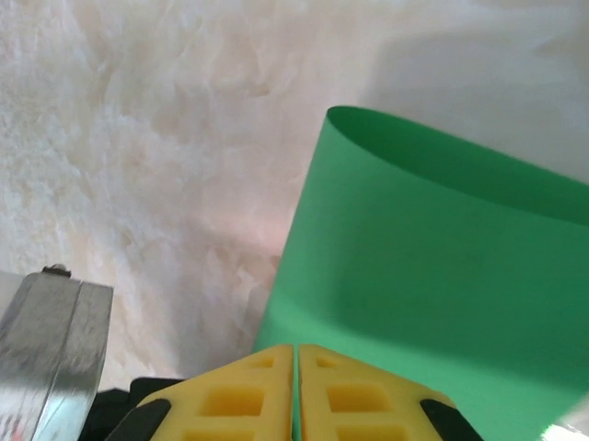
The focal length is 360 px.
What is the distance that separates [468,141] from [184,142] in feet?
0.430

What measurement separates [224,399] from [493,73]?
10.0 centimetres

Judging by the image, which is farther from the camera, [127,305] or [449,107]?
[127,305]

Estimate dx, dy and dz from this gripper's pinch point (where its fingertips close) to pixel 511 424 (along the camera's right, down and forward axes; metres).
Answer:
(0.058, 0.019, 0.004)

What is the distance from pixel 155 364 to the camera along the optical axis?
0.749ft

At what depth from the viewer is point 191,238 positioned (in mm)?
184

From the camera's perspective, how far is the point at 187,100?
17.2 centimetres

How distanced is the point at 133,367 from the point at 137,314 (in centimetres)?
4.4

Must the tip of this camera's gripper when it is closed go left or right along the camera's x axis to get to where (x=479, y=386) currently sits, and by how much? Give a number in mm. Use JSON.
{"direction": "right", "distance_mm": 50}

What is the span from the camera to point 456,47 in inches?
3.79

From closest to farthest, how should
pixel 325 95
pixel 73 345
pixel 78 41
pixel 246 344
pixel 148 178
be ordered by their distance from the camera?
1. pixel 73 345
2. pixel 325 95
3. pixel 246 344
4. pixel 148 178
5. pixel 78 41

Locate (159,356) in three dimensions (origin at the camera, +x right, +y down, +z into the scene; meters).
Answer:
(-0.084, 0.082, 0.223)

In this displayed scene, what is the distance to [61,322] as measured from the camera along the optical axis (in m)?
0.087

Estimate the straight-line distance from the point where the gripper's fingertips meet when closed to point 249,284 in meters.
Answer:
0.072

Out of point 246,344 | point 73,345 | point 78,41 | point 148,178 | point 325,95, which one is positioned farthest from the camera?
point 78,41

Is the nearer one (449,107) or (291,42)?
(449,107)

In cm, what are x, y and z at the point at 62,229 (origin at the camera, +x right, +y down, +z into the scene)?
(-19.6, 0.4, 30.1)

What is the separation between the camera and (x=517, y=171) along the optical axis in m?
0.090

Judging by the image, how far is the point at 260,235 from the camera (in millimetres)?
153

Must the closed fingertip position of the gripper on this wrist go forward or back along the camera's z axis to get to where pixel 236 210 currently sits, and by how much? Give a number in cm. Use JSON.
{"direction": "forward", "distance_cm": 6.7}

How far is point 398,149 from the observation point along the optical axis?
10.8cm

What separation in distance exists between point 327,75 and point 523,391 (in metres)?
0.110

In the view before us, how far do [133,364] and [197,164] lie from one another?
0.159 m

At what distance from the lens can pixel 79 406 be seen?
0.248 ft

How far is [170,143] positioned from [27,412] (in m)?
0.140

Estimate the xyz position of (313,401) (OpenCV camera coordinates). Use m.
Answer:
(0.003, 0.031, 0.063)

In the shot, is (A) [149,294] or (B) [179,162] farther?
(A) [149,294]
